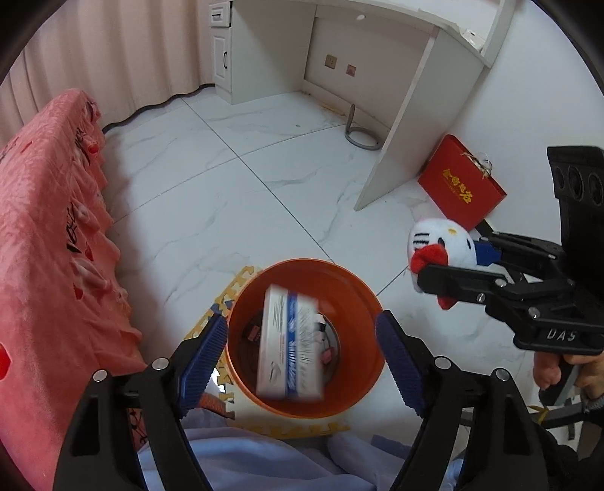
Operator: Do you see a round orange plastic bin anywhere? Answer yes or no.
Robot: yes
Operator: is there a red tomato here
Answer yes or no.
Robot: no
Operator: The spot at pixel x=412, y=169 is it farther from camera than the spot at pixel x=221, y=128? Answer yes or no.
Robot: no
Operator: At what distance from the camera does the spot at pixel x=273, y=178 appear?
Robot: The range from the camera to the spot at pixel x=273, y=178 is 89.4 cm.
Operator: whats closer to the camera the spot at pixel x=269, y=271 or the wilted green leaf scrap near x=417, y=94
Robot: I don't see the wilted green leaf scrap anywhere in the frame.
